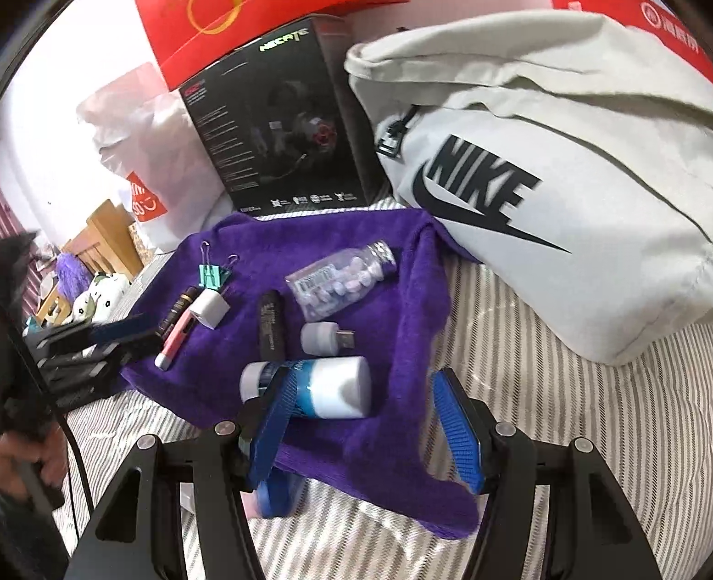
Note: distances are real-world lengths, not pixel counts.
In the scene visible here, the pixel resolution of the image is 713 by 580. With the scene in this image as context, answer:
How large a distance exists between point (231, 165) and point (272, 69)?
15.2 centimetres

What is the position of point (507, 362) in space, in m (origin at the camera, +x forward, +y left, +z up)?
(0.159, -0.097, -0.046)

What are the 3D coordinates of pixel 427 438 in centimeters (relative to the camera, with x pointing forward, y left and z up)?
(14.1, -4.0, -8.4)

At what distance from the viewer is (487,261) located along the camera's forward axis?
18.5 cm

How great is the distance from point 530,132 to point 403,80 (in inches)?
4.33

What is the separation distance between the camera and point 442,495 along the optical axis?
0.301 feet

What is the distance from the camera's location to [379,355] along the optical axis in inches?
7.17

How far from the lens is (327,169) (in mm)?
302

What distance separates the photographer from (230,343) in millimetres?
227

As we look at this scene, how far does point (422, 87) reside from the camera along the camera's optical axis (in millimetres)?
184

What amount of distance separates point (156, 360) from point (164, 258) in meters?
0.27

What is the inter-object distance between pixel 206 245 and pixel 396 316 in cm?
22.4

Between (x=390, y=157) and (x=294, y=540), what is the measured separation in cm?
31.4

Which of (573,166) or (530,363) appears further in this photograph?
(530,363)

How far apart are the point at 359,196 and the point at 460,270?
158 mm

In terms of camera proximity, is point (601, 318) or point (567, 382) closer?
point (601, 318)

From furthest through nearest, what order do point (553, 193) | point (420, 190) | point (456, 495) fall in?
1. point (420, 190)
2. point (553, 193)
3. point (456, 495)

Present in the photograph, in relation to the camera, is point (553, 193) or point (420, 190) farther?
point (420, 190)

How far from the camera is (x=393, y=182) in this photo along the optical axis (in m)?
0.27

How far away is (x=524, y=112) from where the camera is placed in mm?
119

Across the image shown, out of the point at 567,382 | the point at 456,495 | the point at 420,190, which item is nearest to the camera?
the point at 456,495

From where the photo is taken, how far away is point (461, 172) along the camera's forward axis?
0.17m

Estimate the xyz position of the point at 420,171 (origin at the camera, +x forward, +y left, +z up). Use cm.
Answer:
(20.9, -5.1, 9.6)
